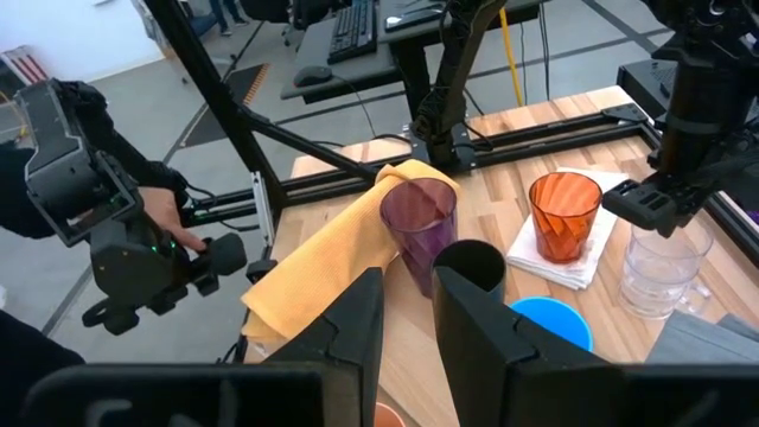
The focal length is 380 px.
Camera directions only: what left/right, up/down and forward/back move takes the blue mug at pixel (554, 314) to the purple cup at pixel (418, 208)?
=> 13.0 centimeters to the left, 11.5 centimeters up and 12.3 centimeters forward
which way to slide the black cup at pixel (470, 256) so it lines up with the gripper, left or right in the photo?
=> Left
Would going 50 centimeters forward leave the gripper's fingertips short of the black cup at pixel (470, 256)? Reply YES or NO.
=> NO
